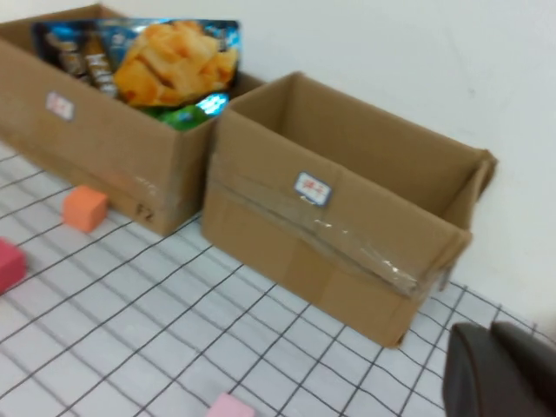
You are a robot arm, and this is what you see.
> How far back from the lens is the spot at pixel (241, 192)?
around 58.6 centimetres
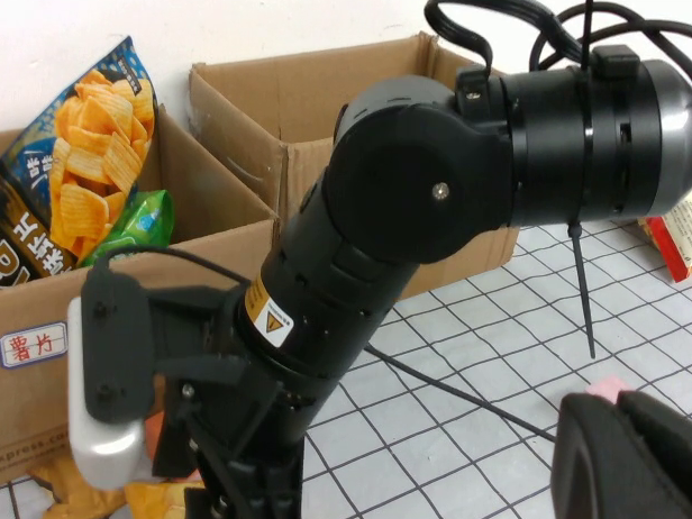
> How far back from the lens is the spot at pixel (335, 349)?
around 27.7 centimetres
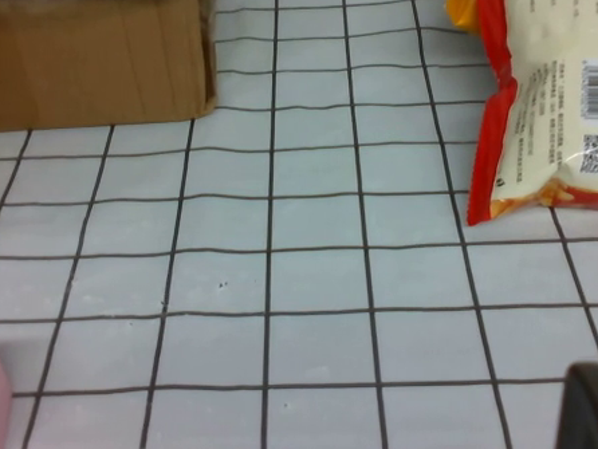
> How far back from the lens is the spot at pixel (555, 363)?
around 36.4 centimetres
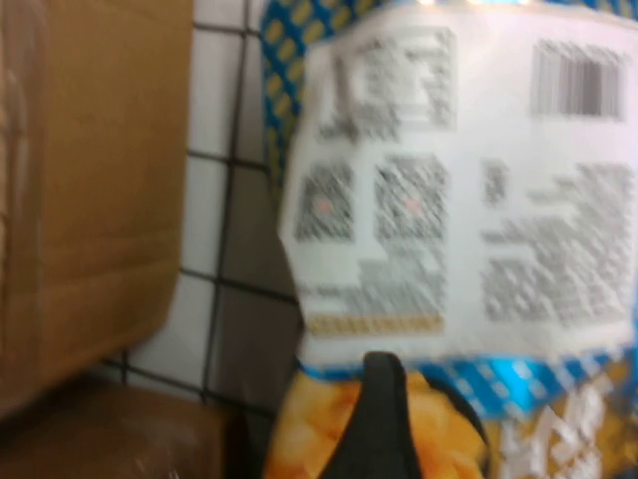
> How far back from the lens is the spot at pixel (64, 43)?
around 17.0 centimetres
